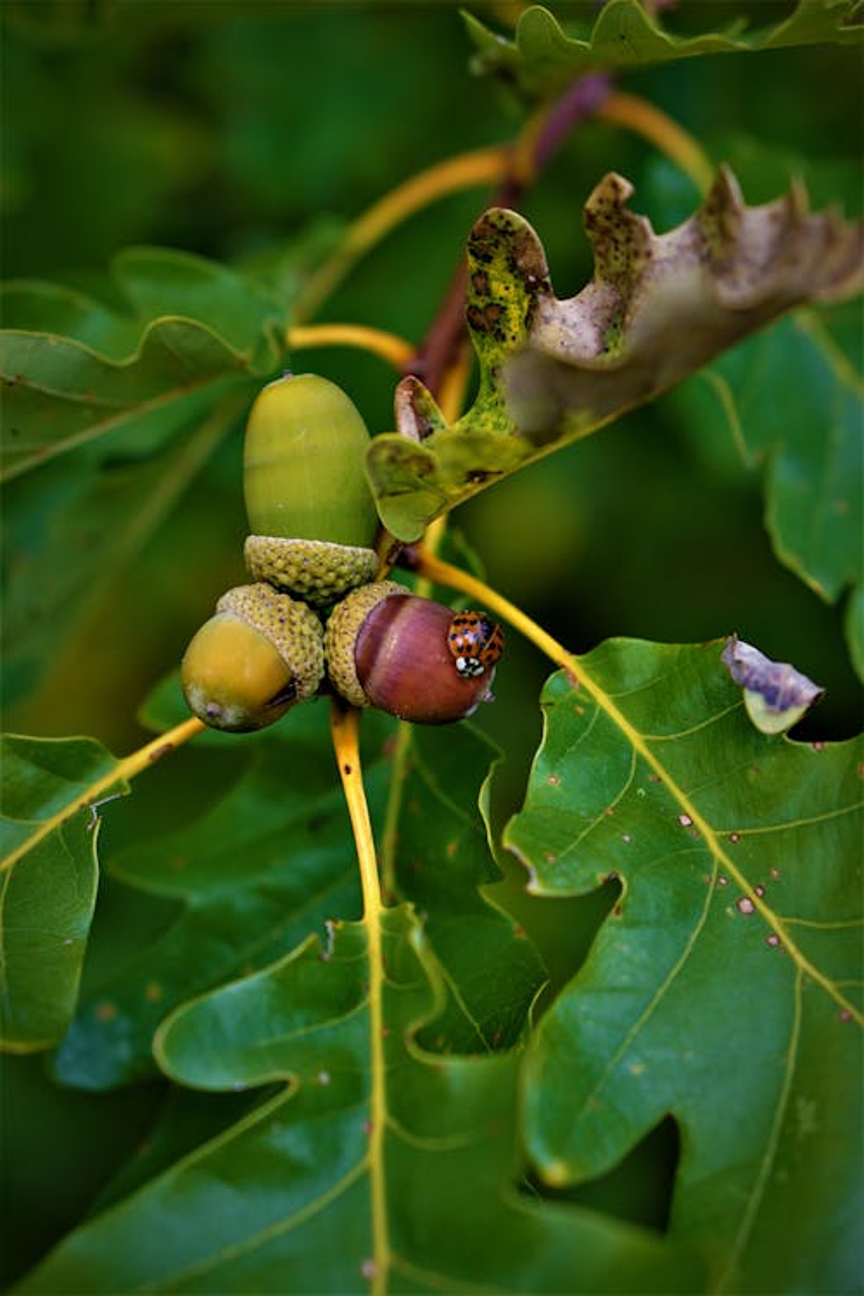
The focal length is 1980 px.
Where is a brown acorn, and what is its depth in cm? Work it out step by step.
Position in the image: (401, 657)
Endpoints: (332, 612), (479, 704)
Apparent size = √((479 - 332)² + (704 - 612)²) = 173 px
Physical size ≈ 2.0 cm
Depth = focal length × physical size / apparent size = 1980 × 2.0 / 173 = 22.9 cm
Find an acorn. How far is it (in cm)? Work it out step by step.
Position in the image: (308, 491)
Endpoints: (298, 375), (318, 605)
Apparent size = √((318 - 298)² + (605 - 375)²) = 231 px
Physical size ≈ 2.7 cm
Depth = focal length × physical size / apparent size = 1980 × 2.7 / 231 = 23.1 cm
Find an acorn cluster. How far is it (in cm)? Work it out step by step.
Position in the image: (327, 588)
Endpoints: (265, 387), (362, 705)
Apparent size = √((362 - 265)² + (705 - 387)²) = 332 px
Physical size ≈ 3.8 cm
Depth = focal length × physical size / apparent size = 1980 × 3.8 / 332 = 22.7 cm
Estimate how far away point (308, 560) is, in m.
0.23
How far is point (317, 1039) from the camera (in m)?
0.22
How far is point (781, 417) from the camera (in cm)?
30.7
